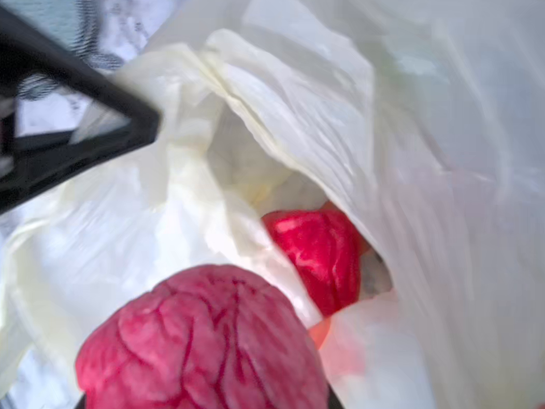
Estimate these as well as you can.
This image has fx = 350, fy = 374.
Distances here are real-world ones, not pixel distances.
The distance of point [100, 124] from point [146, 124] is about 19 millimeters.
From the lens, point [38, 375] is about 295 millimeters away.
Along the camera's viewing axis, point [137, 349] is 65 millimeters out.
